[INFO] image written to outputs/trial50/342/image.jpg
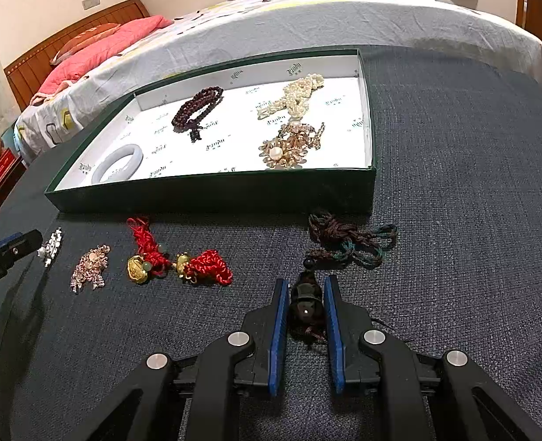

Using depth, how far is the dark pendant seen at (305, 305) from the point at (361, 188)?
about 0.07 metres
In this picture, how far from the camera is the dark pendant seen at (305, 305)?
about 0.11 metres
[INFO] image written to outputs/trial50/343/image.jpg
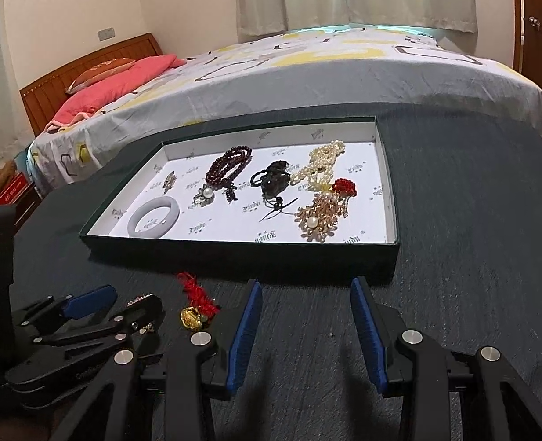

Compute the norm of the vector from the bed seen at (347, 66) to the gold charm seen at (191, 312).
about 0.49 metres
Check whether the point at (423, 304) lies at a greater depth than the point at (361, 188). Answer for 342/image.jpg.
no
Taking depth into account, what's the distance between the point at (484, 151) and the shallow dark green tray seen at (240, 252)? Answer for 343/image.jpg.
about 0.33 metres
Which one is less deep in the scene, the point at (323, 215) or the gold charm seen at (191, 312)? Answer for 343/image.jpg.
the gold charm seen at (191, 312)
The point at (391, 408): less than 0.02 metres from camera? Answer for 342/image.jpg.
no
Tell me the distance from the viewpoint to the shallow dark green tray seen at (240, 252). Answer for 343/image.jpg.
about 0.19 metres
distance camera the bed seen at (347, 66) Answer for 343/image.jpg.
about 0.44 metres
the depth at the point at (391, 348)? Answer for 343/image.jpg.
about 0.07 metres
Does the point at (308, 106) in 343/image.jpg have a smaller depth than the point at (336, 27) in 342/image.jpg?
no
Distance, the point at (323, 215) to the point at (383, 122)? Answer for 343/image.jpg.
about 0.25 metres
